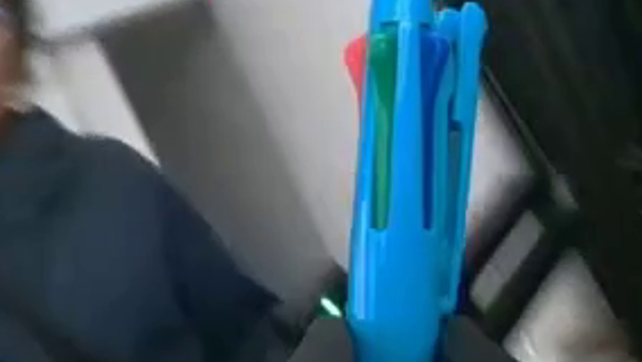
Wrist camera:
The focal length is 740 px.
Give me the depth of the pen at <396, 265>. 0.09 m
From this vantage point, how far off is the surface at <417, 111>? 0.09 m
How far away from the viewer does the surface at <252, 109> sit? 3.72 m
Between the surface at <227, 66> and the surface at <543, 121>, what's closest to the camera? The surface at <543, 121>
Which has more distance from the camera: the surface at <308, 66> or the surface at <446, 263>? The surface at <308, 66>
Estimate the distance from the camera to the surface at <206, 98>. 3.85 m
